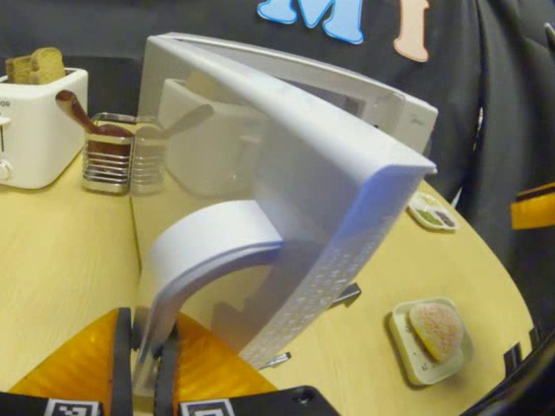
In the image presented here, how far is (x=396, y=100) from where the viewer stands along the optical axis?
0.452 meters

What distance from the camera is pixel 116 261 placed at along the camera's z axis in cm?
32.2

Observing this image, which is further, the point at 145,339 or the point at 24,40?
the point at 24,40

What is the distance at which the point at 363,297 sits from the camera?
1.408 ft

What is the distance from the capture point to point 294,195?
3.53 inches

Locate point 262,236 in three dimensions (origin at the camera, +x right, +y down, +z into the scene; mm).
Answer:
(-4, 9, 91)

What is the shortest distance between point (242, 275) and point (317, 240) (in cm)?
4.0

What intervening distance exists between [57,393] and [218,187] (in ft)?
0.360

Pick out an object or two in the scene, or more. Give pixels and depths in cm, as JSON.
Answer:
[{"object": "white door handle", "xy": [201, 254], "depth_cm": 8.5}]

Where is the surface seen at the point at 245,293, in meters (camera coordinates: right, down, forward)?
(-0.010, 0.035, 0.110)

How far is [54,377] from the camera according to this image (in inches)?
2.75

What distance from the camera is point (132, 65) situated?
0.653 metres

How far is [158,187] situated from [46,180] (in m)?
0.271

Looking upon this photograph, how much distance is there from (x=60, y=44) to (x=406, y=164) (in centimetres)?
81.9

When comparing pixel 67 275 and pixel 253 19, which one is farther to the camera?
pixel 253 19

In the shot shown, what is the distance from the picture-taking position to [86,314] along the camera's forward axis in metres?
0.246

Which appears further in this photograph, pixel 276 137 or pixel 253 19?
pixel 253 19

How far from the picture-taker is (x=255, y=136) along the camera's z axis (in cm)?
10.8
